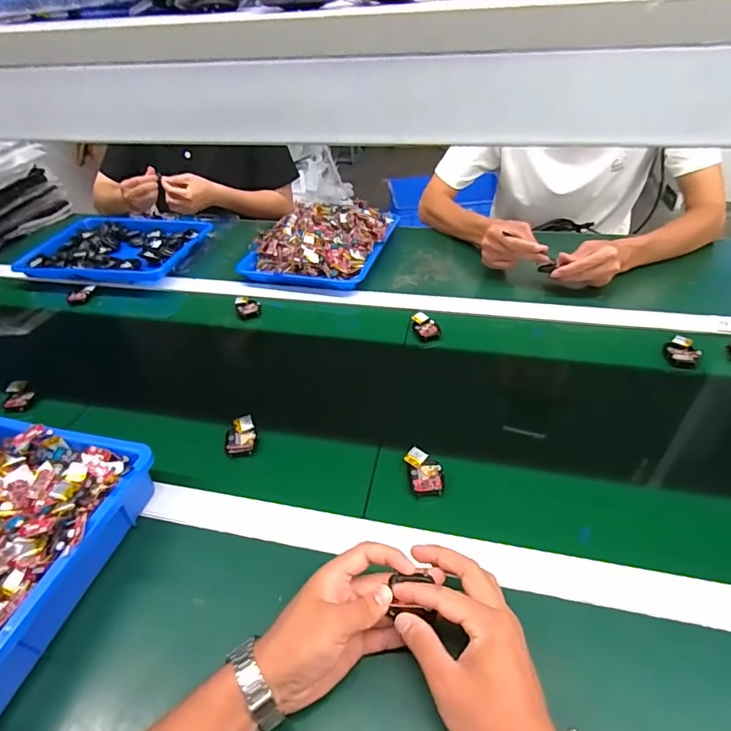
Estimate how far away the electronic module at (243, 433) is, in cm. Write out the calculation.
Endpoints: (243, 415), (243, 456)
Actual span: about 5.1 cm
Span in pixels = 456 - 415 = 41 px
Focal length: about 460 px
Distance from the camera = focal length * actual span / span in pixels = 460 * 5.1 / 41 = 57.2 cm
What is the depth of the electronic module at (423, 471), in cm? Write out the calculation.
Endpoints: (415, 446), (427, 496)
Actual span: about 5.7 cm
Span in pixels = sqrt((427 - 415)^2 + (496 - 446)^2) = 51 px
Distance from the camera = focal length * actual span / span in pixels = 460 * 5.7 / 51 = 51.4 cm
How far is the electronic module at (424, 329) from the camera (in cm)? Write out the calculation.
Endpoints: (412, 329), (440, 329)
Actual span: about 4.4 cm
Span in pixels = 440 - 412 = 28 px
Distance from the camera = focal length * actual span / span in pixels = 460 * 4.4 / 28 = 72.3 cm
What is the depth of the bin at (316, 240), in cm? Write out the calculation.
Endpoints: (237, 272), (395, 223)
Actual span: about 32.7 cm
Span in pixels = sqrt((395 - 237)^2 + (272 - 223)^2) = 165 px
Distance from the camera = focal length * actual span / span in pixels = 460 * 32.7 / 165 = 91.2 cm
